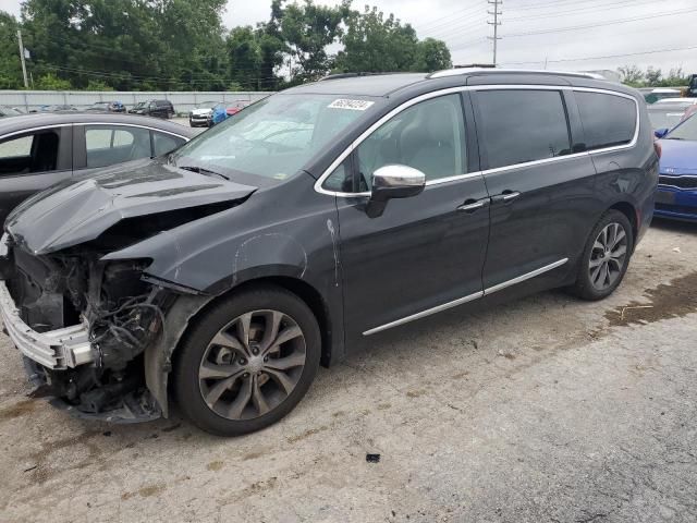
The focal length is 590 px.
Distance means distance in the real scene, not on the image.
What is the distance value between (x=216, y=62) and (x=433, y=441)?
71980 mm

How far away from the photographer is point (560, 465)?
2826mm

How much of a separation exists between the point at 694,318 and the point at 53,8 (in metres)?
70.5

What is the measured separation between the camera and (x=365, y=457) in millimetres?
2885

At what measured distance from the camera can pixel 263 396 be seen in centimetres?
309

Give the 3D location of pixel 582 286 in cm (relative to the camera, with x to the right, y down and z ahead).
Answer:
(188, 20, 473)

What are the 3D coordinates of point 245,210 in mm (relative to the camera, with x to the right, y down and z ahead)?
(-506, -249, 2889)

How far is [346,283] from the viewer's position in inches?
125

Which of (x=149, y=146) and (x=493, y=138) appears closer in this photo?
(x=493, y=138)

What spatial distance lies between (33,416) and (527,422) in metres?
2.71

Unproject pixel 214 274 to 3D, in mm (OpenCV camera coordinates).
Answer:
(-613, 57, 2678)

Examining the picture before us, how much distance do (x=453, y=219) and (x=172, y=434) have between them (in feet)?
6.57

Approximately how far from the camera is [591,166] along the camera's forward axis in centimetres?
444

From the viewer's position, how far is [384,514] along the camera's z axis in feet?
8.20

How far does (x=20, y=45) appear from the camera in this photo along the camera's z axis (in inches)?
2148

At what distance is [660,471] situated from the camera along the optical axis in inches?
110

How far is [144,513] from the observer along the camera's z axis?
2.50 m

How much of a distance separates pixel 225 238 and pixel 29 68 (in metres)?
67.4

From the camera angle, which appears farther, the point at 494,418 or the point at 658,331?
the point at 658,331

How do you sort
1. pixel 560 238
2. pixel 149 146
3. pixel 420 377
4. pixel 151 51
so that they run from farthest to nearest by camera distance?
pixel 151 51 → pixel 149 146 → pixel 560 238 → pixel 420 377

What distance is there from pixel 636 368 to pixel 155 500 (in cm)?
300

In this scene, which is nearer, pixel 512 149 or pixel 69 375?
pixel 69 375

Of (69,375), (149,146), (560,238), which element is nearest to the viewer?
(69,375)
